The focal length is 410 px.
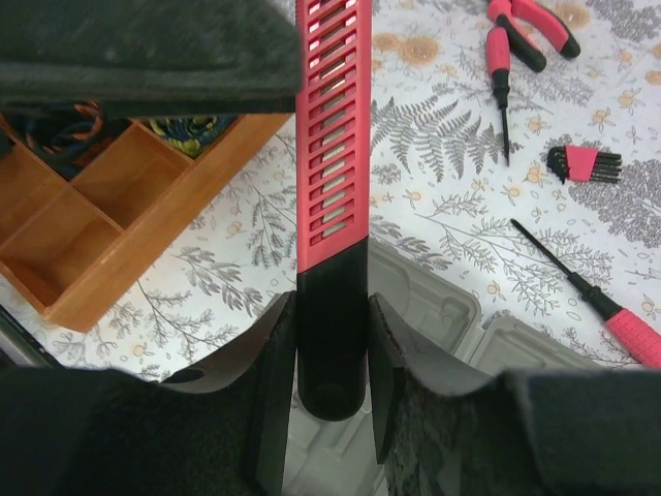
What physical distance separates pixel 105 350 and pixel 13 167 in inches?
8.04

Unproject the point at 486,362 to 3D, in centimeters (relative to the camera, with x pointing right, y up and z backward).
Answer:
(11.1, -8.0, -29.2)

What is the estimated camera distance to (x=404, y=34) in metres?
0.46

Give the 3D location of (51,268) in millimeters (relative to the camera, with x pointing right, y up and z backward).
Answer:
(-269, -15, -380)

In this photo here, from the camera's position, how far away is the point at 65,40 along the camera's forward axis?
72 millimetres

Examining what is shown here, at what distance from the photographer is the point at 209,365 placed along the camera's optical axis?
0.268 feet

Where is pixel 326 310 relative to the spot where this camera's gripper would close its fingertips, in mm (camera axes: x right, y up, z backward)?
(-2, -1, 15)

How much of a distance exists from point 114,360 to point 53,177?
20.3 cm

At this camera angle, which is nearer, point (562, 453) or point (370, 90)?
point (562, 453)

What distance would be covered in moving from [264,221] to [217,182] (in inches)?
2.41

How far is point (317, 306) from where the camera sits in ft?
0.44

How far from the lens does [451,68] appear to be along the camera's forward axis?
430mm

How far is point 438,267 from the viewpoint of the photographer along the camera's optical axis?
34.3 centimetres

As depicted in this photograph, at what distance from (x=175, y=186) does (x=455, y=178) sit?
252mm

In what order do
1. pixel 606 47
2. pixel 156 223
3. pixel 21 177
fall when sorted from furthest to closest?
1. pixel 606 47
2. pixel 21 177
3. pixel 156 223

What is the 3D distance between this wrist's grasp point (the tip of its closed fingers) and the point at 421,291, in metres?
0.19

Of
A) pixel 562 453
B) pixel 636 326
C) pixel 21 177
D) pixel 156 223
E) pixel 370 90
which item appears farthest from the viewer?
pixel 21 177

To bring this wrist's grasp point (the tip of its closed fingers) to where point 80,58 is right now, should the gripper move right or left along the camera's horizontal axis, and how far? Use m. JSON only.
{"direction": "left", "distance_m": 0.046}

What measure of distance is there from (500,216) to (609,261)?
0.09 m

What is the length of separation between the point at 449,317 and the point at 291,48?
0.28m

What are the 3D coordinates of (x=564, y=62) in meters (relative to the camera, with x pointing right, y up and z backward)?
(0.241, 0.199, -0.418)

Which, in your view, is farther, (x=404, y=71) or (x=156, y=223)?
(x=404, y=71)

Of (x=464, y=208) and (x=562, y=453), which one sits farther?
(x=464, y=208)

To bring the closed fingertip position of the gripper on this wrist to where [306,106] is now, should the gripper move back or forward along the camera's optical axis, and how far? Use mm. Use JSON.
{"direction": "back", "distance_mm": 27}

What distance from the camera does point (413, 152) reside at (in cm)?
39.3

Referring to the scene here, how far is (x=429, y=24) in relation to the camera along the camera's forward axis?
460mm

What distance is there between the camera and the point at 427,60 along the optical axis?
17.27 inches
